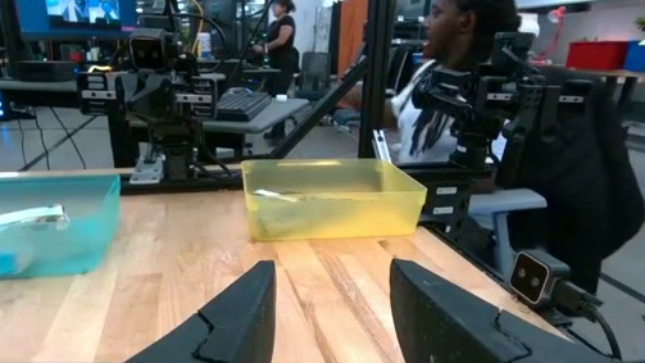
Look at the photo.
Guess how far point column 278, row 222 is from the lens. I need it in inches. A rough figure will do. roughly 22in
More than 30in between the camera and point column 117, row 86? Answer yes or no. no
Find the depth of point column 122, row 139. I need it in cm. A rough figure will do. roughly 106cm
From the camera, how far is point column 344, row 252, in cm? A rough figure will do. roughly 54cm
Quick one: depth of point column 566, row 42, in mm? roughly 3767mm
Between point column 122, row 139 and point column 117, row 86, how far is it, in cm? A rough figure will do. roughly 61cm
